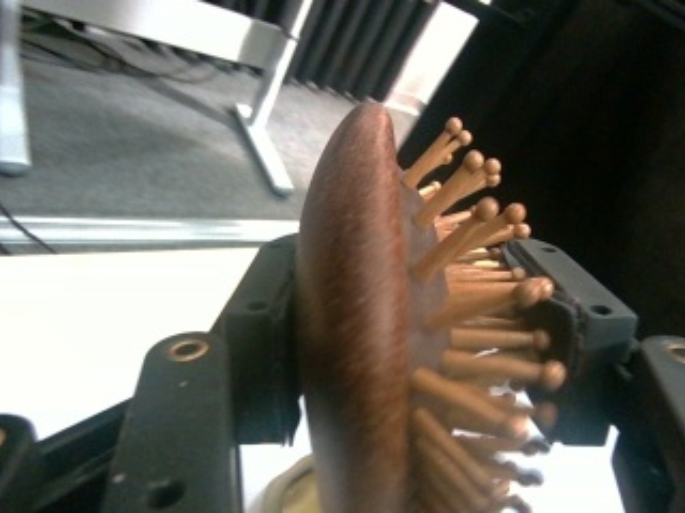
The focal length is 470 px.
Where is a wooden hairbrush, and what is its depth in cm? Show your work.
Location: (418, 340)
Edge pixels: (298, 310), (533, 304)
Apparent size = sqrt((533 - 298)^2 + (310 - 304)^2) = 235 px
True size ≈ 4.3 cm
Distance from the camera = focal length * true size / apparent size = 470 * 4.3 / 235 = 8.6 cm
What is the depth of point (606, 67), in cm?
126.3
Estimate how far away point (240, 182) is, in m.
1.483
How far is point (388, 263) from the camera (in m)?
0.075
